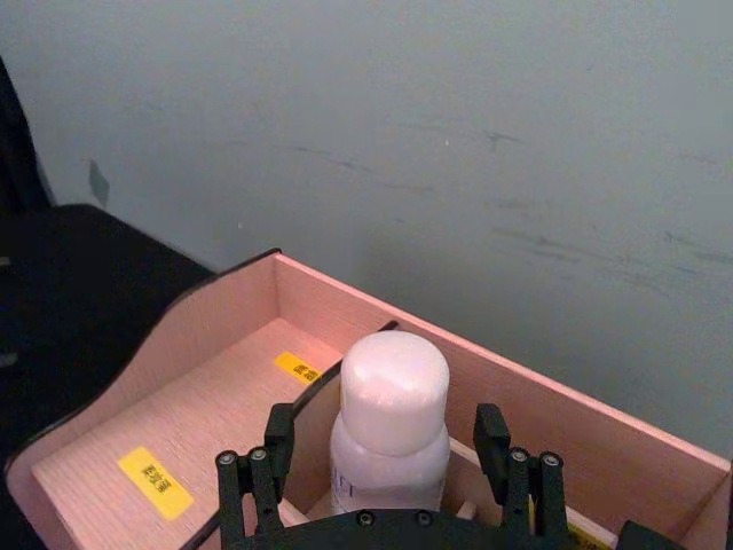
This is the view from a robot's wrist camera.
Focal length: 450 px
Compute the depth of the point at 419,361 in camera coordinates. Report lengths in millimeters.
145 mm.
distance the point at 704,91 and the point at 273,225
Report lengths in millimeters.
354 mm.
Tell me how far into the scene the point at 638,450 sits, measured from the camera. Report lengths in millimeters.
197 mm.
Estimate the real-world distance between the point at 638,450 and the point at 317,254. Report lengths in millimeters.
303 mm.
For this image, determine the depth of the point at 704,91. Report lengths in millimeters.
209 mm.
